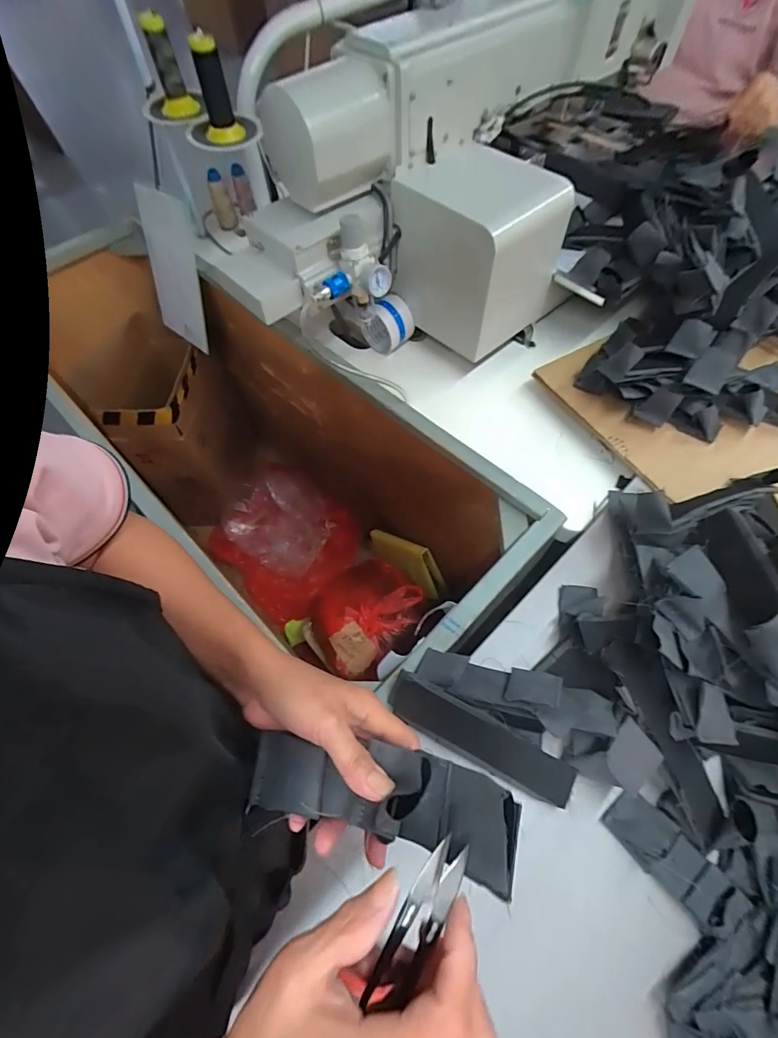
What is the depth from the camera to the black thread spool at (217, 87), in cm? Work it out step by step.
Edge pixels: (191, 32), (230, 145)
True size across the view ≈ 21.1 cm
Size in the image = √((230 − 191)² + (145 − 32)²) = 120 px
Focal length ≈ 430 px
Distance = focal length × true size ÷ size in the image = 430 × 21.1 ÷ 120 = 75.6 cm
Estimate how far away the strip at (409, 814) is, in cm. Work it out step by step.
Edge pixels: (256, 756), (517, 847)
True size across the view ≈ 16.3 cm
Size in the image = √((517 − 256)² + (847 − 756)²) = 276 px
Distance = focal length × true size ÷ size in the image = 430 × 16.3 ÷ 276 = 25.4 cm
